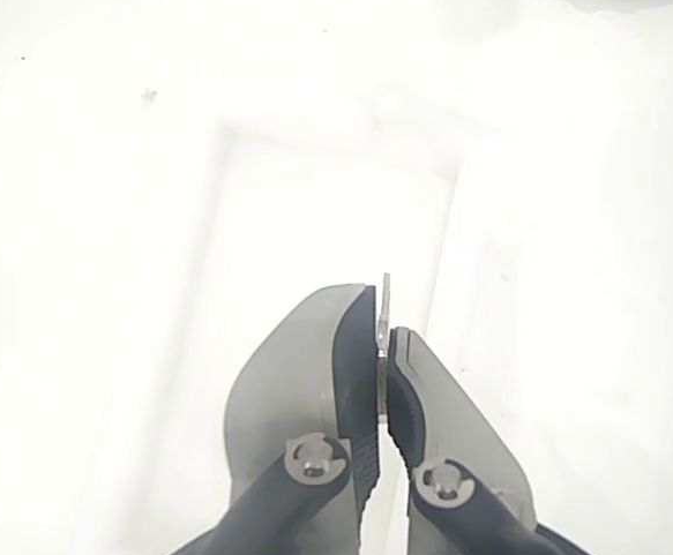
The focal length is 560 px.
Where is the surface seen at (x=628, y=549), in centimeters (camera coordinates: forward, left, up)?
(26.3, -15.3, -14.2)

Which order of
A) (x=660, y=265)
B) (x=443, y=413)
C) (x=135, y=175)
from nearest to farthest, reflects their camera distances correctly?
(x=443, y=413) → (x=660, y=265) → (x=135, y=175)

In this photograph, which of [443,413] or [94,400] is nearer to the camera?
[443,413]

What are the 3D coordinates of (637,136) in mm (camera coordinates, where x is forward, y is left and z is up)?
(305, -170, 80)

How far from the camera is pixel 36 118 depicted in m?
0.336

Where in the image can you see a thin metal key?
[384, 302]

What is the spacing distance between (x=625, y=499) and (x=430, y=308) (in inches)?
5.72

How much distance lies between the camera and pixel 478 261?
0.980ft

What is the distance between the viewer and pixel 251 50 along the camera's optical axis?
1.094 ft

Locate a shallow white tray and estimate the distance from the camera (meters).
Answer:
[314, 144], 0.318 meters

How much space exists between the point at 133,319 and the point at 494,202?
0.207m

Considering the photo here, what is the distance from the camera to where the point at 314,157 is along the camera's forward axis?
317mm

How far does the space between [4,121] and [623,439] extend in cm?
38.9

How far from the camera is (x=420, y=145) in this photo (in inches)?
12.36

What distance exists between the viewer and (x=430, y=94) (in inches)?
12.59

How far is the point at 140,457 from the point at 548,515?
21.8 centimetres

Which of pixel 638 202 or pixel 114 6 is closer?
pixel 638 202

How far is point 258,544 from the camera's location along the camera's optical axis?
7.8 cm

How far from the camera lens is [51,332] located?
1.018 feet
